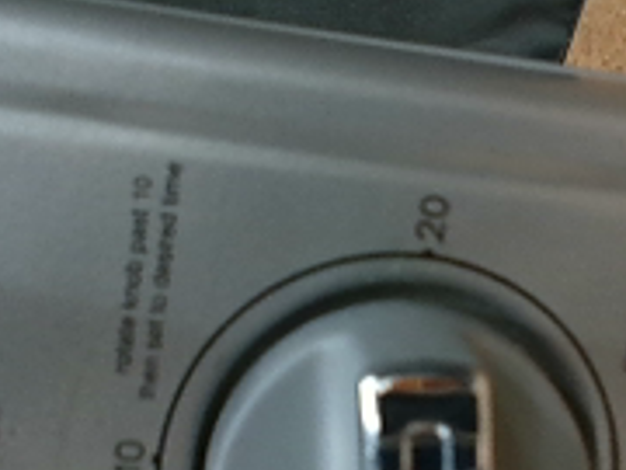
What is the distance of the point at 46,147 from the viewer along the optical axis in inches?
3.65

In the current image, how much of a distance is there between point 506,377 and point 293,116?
30 millimetres

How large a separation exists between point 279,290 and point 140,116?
0.064ft

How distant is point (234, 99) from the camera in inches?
3.67

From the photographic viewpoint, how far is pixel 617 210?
0.317ft

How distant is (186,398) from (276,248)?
0.016 meters

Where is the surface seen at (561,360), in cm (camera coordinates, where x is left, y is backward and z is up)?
(-2.3, -9.8, -1.2)

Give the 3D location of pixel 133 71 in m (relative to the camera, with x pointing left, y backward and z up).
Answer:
(0.015, -0.093, 0.014)

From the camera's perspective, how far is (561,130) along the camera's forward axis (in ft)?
0.315

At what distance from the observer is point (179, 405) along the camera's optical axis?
0.096m

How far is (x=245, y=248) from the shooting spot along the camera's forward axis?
0.095m

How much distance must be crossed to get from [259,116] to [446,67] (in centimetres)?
1.8

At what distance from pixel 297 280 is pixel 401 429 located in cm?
1.8

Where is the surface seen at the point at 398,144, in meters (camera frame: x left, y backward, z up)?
(-0.008, -0.094, 0.008)

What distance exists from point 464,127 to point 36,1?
0.039 meters

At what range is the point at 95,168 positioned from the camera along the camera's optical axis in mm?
93

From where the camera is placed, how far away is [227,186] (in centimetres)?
9.4

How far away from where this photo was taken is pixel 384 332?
0.092m
